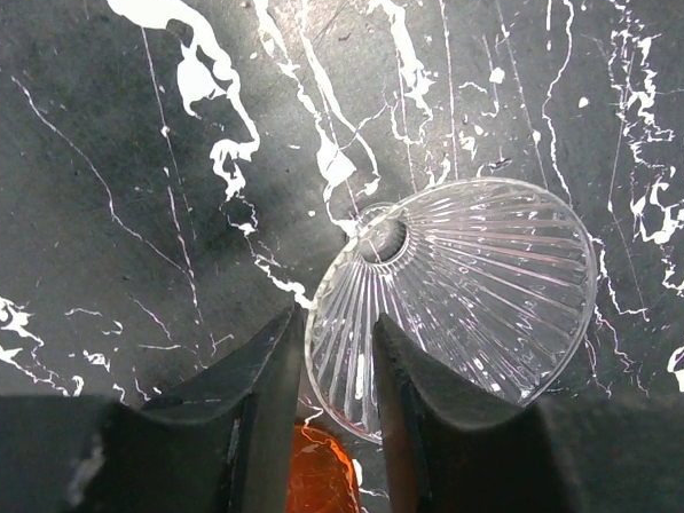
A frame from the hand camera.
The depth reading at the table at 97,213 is 17 centimeters.
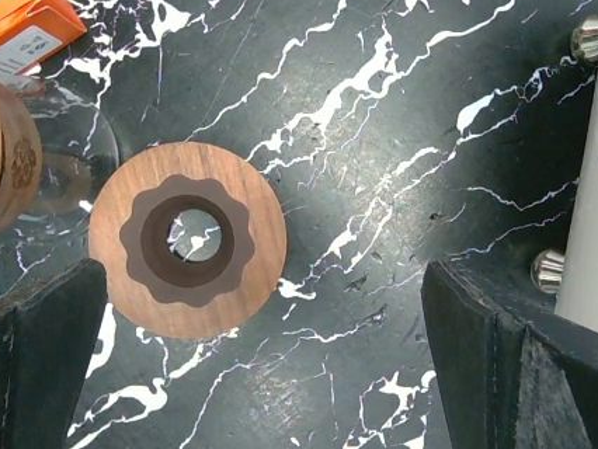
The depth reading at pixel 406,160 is 30 centimeters.
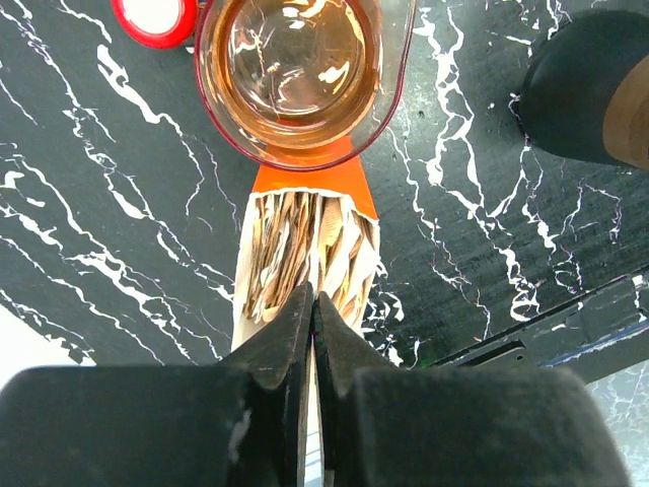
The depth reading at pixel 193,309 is 34 centimeters.
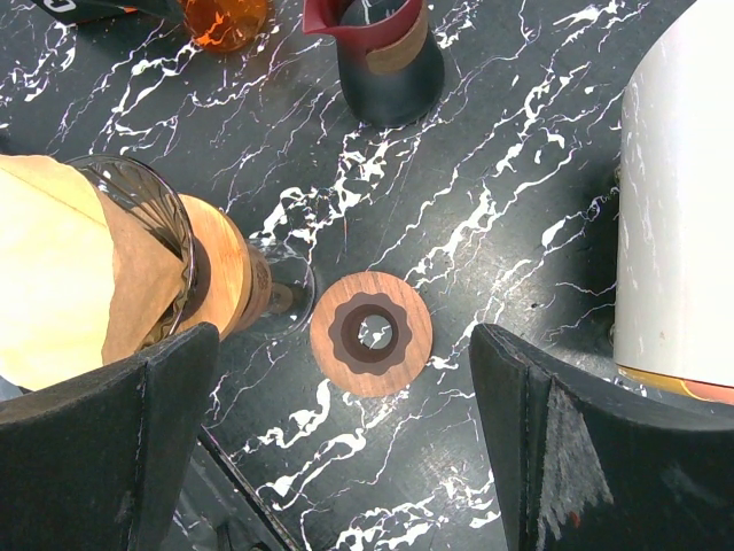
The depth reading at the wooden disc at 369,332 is 39 centimeters.
